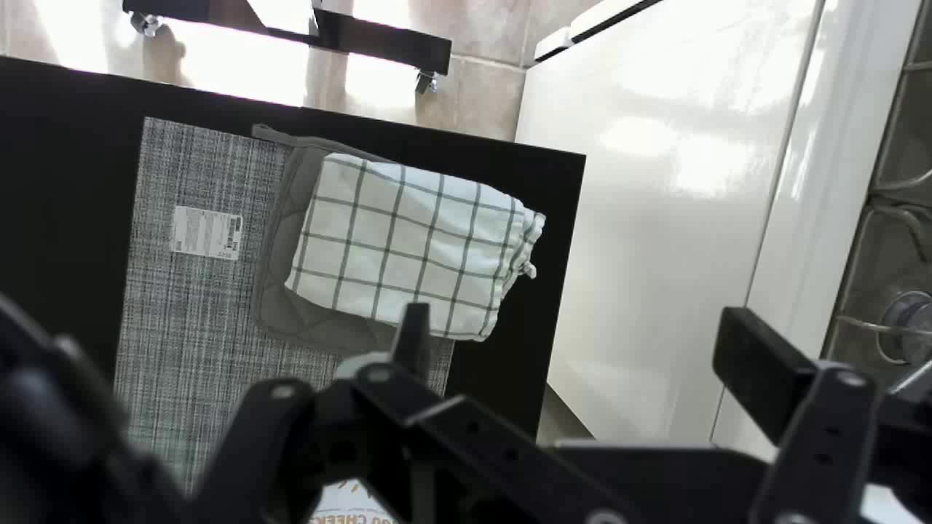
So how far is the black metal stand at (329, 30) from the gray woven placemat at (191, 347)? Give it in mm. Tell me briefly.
Roughly 814 mm in a straight line.
